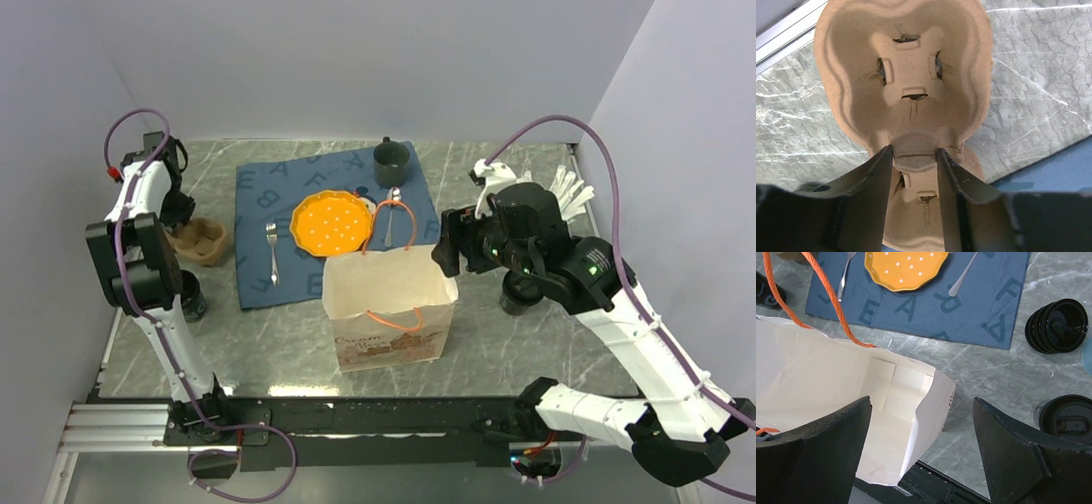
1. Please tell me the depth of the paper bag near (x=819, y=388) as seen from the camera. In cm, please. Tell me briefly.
33.5 cm.
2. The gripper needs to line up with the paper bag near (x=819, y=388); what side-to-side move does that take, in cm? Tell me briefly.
Estimate: 17.4 cm to the left.
